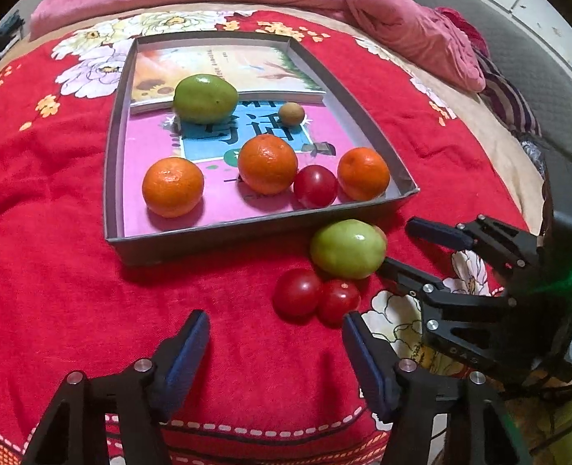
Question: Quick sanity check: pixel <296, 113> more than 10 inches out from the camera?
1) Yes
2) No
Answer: 2) No

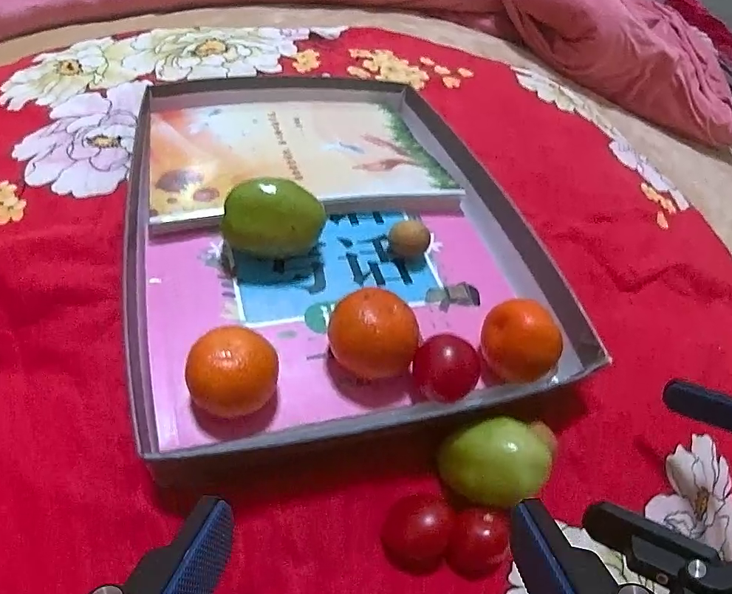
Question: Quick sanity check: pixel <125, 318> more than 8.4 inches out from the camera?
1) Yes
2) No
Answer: 2) No

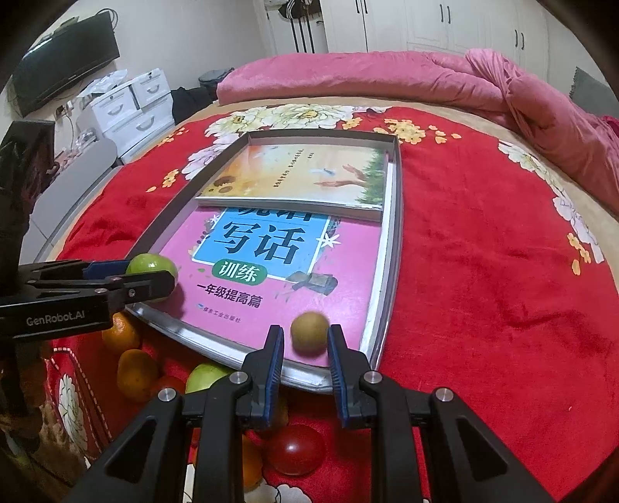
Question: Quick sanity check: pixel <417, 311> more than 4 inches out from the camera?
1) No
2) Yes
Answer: 2) Yes

